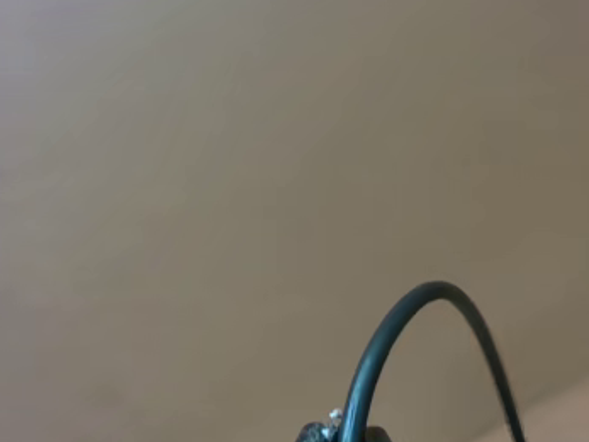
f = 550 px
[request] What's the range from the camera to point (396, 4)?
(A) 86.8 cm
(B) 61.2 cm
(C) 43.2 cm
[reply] (C) 43.2 cm
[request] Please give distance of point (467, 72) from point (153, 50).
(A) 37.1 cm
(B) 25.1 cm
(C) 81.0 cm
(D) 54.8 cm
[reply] (B) 25.1 cm
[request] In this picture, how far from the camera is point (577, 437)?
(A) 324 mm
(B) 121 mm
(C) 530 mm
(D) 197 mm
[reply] (C) 530 mm
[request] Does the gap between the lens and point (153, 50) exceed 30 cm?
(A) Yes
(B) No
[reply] (A) Yes
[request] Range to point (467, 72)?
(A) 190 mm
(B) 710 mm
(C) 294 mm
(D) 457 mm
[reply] (D) 457 mm
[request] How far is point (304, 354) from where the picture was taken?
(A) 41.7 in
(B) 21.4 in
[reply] (B) 21.4 in
